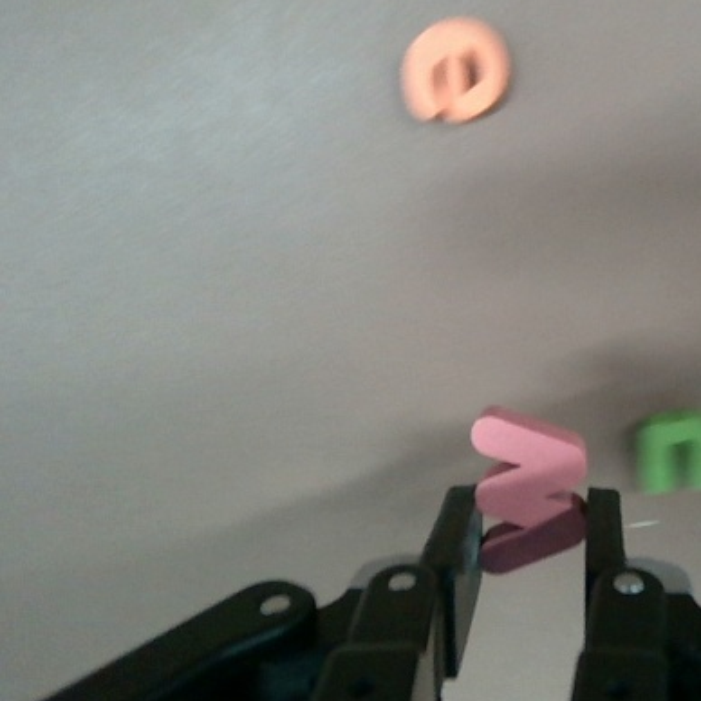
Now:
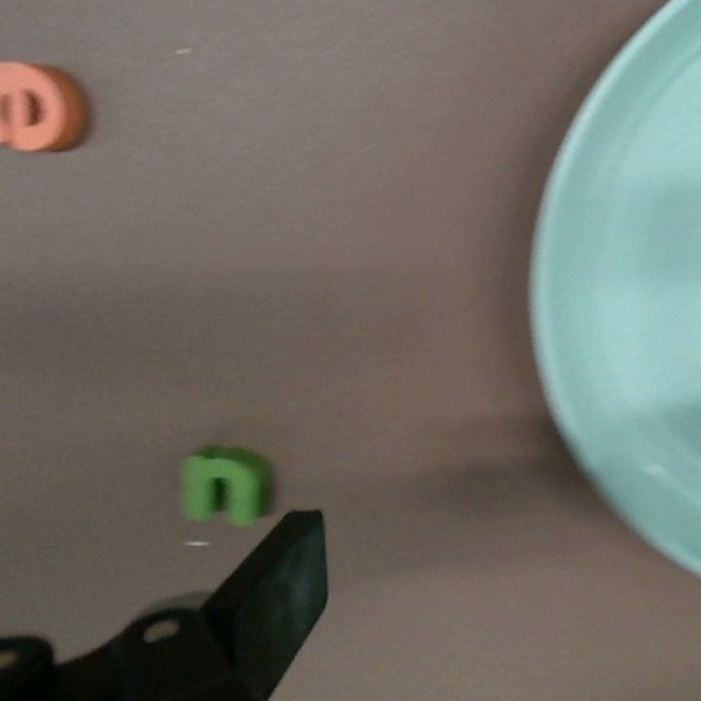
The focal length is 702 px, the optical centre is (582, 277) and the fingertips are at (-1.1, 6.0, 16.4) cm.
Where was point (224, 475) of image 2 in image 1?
[689, 438]
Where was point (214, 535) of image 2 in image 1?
[662, 512]
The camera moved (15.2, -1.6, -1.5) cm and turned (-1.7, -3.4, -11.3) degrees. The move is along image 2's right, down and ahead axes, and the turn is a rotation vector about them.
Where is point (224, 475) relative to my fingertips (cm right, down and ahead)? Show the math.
Same point in image 1: (689, 438)
Lens distortion: small
Without the rotation = (689, 438) rotated by (1.7, 3.4, 11.3) degrees = (699, 440)
Disparity in x = 699 - 224 = 475 px
Pixels from centre = 699 - 582 = 117 px
Depth = (focal length * move right - pixels from centre * move ahead) / disparity = (702 * 15.2 - 117 * (-1.5)) / 475 = (10670.4 - (-175.5)) / 475 = 10845.9 / 475 = 22.8 cm
Right of the camera: about -11.7 cm
Down from the camera: about 6.6 cm
From the fingertips = (right, down, depth) - fingertips = (-11.7, 6.6, 22.8) - (-1.1, 6.0, 16.4) = (-10.6, 0.6, 6.4) cm
Between the fingers? no
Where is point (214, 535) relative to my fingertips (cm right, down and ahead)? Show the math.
Same point in image 1: (662, 512)
Lens distortion: small
Without the rotation = (662, 512) rotated by (1.7, 3.4, 11.3) degrees = (658, 506)
Disparity in x = 658 - 214 = 444 px
Pixels from centre = 658 - 582 = 76 px
Depth = (focal length * move right - pixels from centre * move ahead) / disparity = (702 * 15.2 - 76 * (-1.5)) / 444 = (10670.4 - (-114)) / 444 = 10784.4 / 444 = 24.3 cm
Right of the camera: about -12.9 cm
Down from the camera: about 9.1 cm
From the fingertips = (right, down, depth) - fingertips = (-12.9, 9.1, 24.3) - (-1.1, 6.0, 16.4) = (-11.8, 3.1, 7.9) cm
Between the fingers? no
